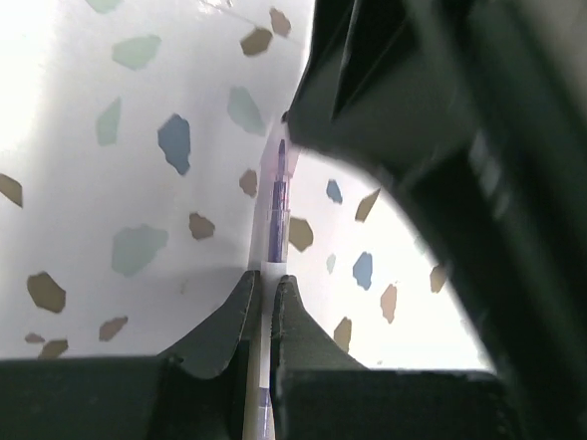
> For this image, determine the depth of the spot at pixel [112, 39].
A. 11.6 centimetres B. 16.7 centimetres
A.
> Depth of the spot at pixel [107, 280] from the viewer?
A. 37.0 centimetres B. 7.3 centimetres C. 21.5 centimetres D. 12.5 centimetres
D.
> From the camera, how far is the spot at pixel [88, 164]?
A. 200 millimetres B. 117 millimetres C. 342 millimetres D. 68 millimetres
B.
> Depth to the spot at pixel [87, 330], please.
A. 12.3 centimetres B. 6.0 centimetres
A.
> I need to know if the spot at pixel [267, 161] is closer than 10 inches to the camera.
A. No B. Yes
B.
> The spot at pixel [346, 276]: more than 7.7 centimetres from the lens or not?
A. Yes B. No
A.
